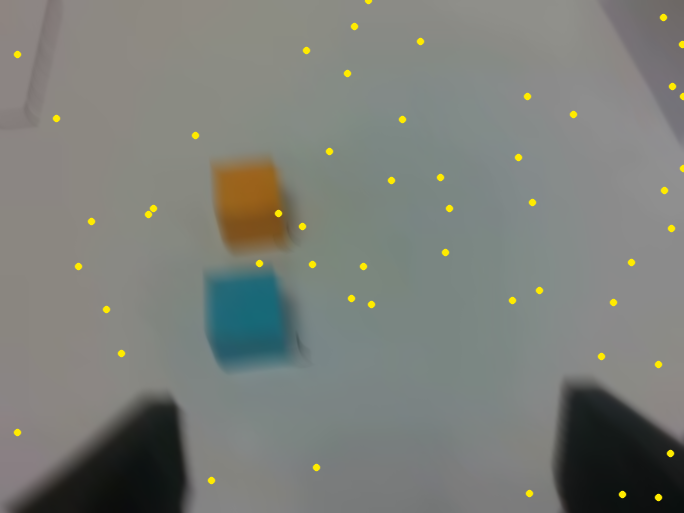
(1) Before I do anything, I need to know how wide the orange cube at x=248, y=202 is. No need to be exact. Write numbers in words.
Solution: forty-one millimetres
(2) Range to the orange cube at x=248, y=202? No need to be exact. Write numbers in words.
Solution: four hundred four millimetres
